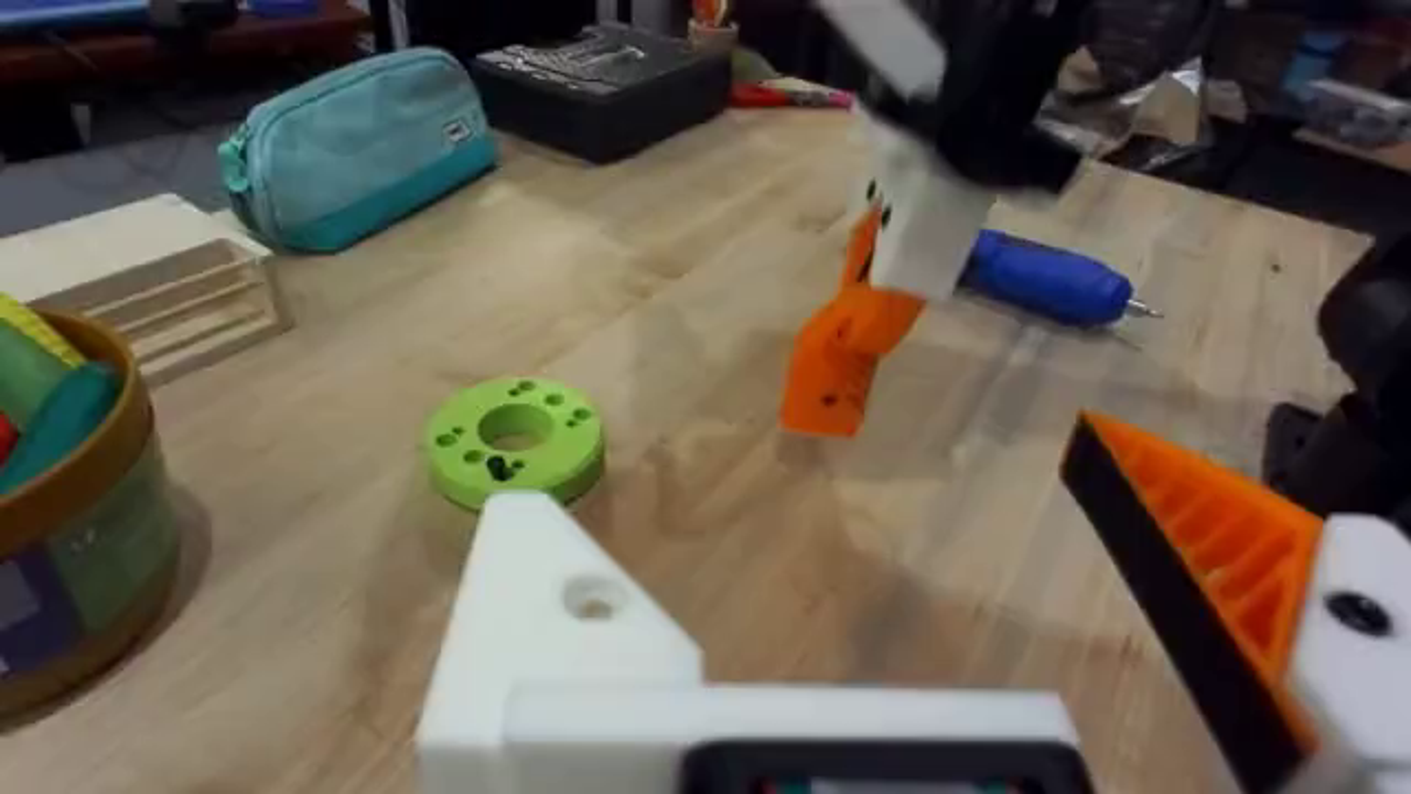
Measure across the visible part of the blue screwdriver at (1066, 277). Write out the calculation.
Real size ~ 4.5 cm
Edges: (1053, 318), (1074, 255)
Size in the image = sqrt((1074 - 1053)**2 + (318 - 255)**2) = 66 px
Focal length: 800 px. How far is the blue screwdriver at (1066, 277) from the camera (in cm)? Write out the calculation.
Depth = focal length * real size / size in the image = 800 * 4.5 / 66 = 54.5 cm
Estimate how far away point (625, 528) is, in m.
0.387
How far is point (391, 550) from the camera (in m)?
0.363
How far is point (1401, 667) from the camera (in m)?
0.101
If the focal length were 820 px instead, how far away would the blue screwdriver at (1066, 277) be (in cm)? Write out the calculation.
Depth = focal length * real size / size in the image = 820 * 4.5 / 66 = 55.9 cm
